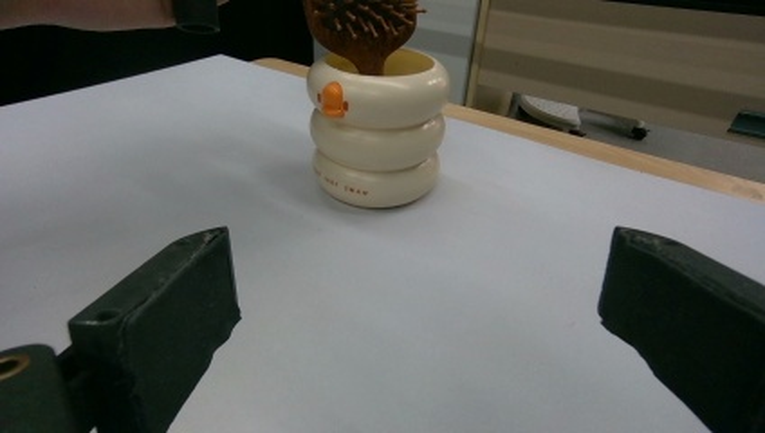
What does the holder located at (377,127) measure across?
97 mm
What is the depth value of the holder located at (377,127)?
258 mm
